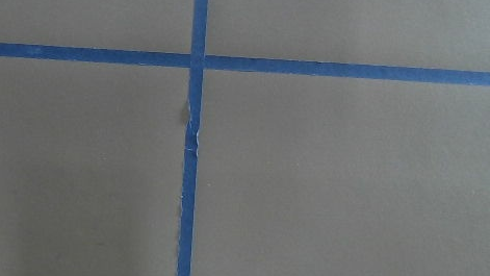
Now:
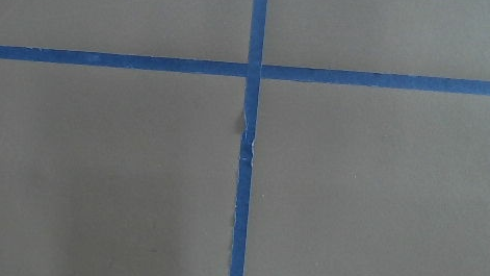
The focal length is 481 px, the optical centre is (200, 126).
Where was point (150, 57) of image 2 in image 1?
[92, 49]
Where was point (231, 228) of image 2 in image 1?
[178, 218]
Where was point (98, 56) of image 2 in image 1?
[39, 49]
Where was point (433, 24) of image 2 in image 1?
[369, 13]
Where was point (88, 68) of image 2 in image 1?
[30, 61]
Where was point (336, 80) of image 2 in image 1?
[278, 70]
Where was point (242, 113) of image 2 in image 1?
[187, 103]
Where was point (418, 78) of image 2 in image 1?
[357, 66]
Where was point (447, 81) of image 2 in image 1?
[384, 69]
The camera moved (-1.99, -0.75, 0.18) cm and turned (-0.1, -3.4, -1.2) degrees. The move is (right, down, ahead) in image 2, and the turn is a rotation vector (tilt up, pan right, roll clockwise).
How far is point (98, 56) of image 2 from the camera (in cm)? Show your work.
In image 1: (39, 49)
Lens distortion: small
With the camera's turn undone = (39, 49) rotated by (0.1, 3.4, 1.2) degrees = (72, 47)
Disparity in x = 72 − 98 = -26 px
Pixels from centre = 72 − 200 = -128 px
Depth = (focal length × move right − pixels from centre × move ahead) ÷ disparity = (481 × (-1.99) − (-128) × 0.18) ÷ (-26) = (-957.19 − (-23.04)) ÷ (-26) = -934.15 ÷ (-26) = 35.9 cm
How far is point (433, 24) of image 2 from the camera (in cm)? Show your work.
In image 1: (369, 13)
Lens distortion: small
With the camera's turn undone = (369, 13) rotated by (0.1, 3.4, 1.2) degrees = (404, 13)
Disparity in x = 404 − 433 = -29 px
Pixels from centre = 404 − 200 = 204 px
Depth = (focal length × move right − pixels from centre × move ahead) ÷ disparity = (481 × (-1.99) − 204 × 0.18) ÷ (-29) = (-957.19 − 36.72) ÷ (-29) = -993.91 ÷ (-29) = 34.3 cm
